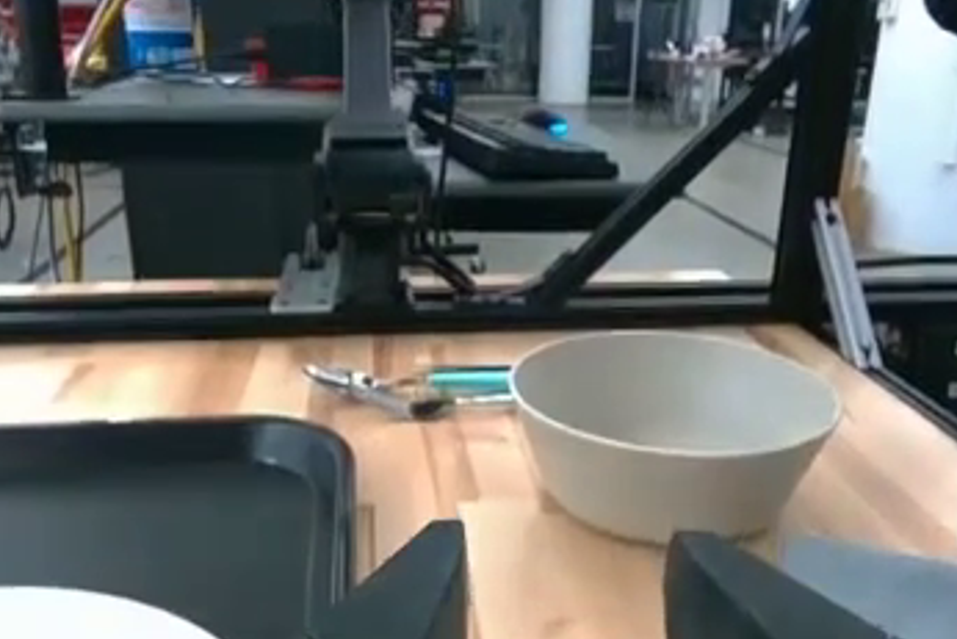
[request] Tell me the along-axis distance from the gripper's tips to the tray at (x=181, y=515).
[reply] 0.312 m forward.
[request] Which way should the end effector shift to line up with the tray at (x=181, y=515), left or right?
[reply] The answer is left.
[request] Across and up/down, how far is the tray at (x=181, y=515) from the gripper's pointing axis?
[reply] Go 0.167 m left and 0.154 m down.
